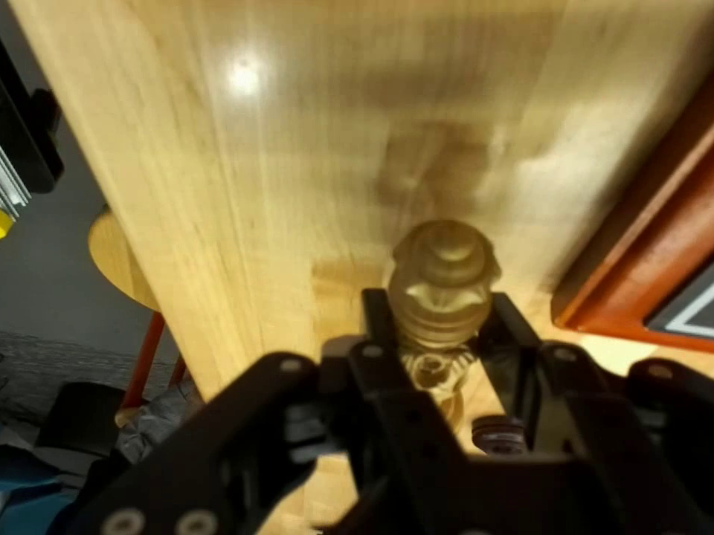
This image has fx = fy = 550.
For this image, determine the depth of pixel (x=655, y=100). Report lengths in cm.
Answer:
11.3 centimeters
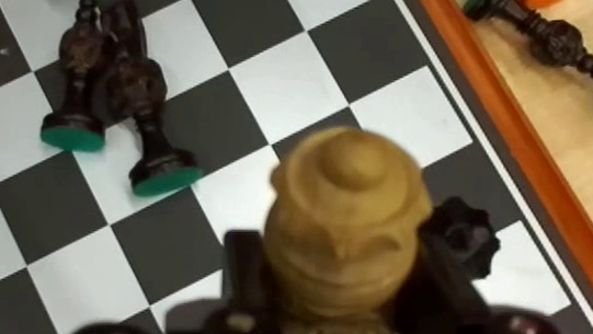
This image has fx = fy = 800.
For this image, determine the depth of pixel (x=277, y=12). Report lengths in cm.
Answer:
37.3 centimeters
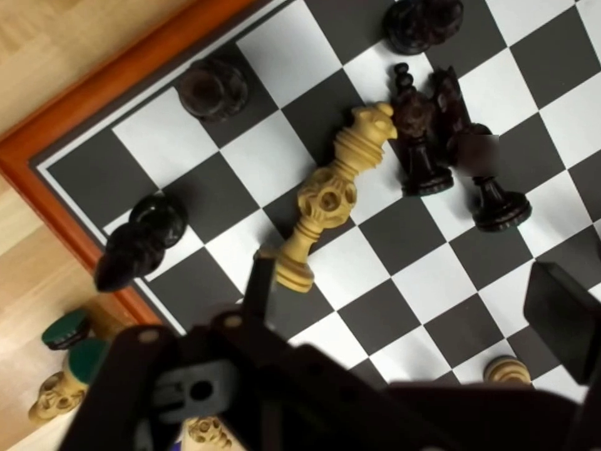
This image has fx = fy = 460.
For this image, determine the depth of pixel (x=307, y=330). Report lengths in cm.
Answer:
27.9 centimeters
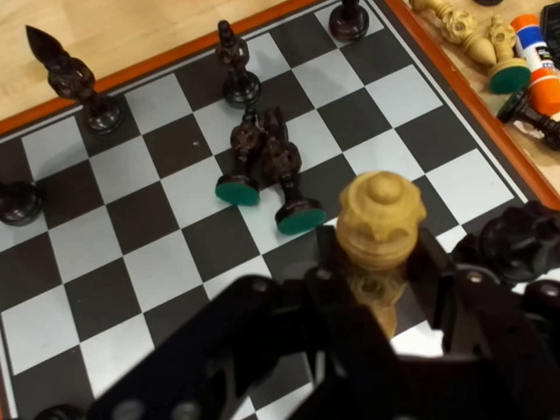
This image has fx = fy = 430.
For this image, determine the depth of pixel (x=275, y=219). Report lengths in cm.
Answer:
27.6 centimeters
